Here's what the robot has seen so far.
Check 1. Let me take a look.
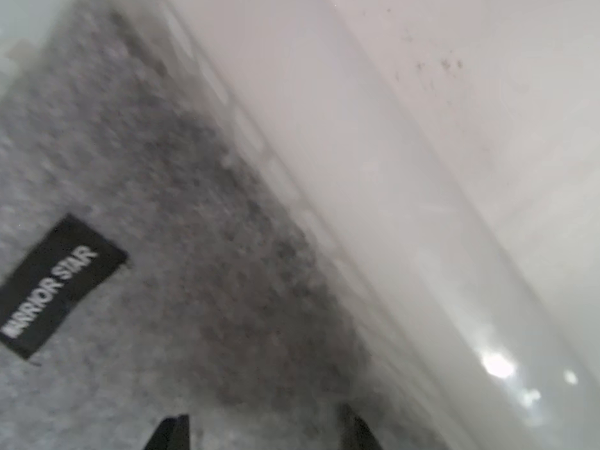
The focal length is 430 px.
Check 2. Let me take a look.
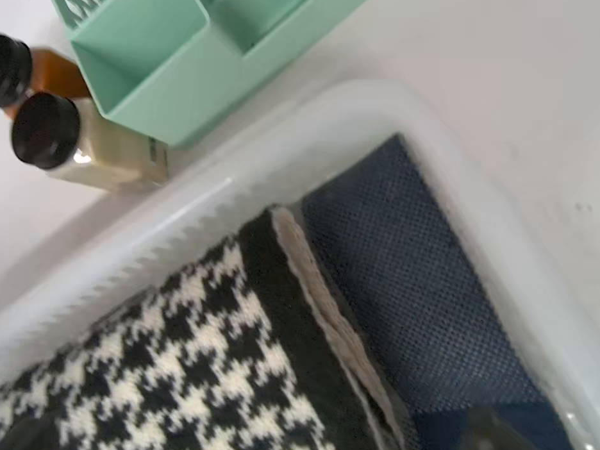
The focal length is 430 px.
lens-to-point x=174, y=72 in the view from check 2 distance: 242 millimeters
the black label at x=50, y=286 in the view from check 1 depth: 111 millimeters
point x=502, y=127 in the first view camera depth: 158 millimeters
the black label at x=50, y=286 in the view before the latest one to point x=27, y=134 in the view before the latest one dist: 38 millimeters
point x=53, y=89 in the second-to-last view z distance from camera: 104 millimeters
